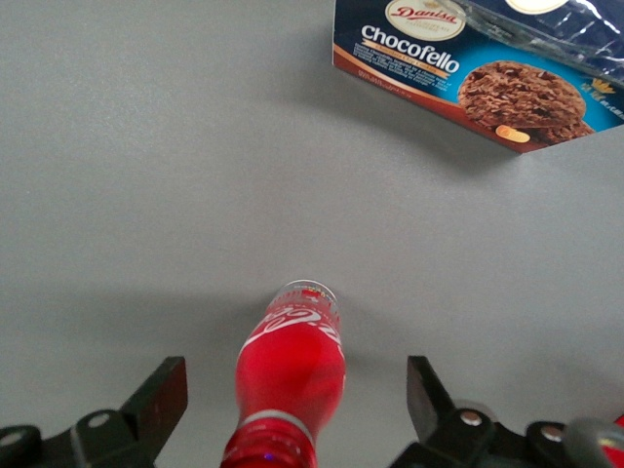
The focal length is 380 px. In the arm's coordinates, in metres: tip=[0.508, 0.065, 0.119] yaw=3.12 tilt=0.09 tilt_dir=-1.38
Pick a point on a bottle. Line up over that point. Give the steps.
Bottle: pixel (291, 358)
Where the gripper would land: (293, 363)
Offset right in the image: about -0.002 m
Offset up in the image: about 0.001 m
Image right, in the arm's axes = (cos(yaw), sin(yaw)) = (cos(3.12), sin(3.12)) = (-1.000, 0.022)
Image up, in the arm's axes = (-sin(yaw), cos(yaw)) = (-0.022, -1.000)
Move = offset right * image right + offset up * image up = -0.002 * (-1.000, 0.022) + 0.001 * (-0.022, -1.000) = (0.002, -0.001) m
Target = tip + move = (0.508, 0.065) + (0.002, -0.001) = (0.510, 0.064) m
Length of the move = sqrt(0.002^2 + (-0.001)^2) = 0.002 m
Lined up before the move (within 0.02 m)? 0.002 < 0.02, so yes
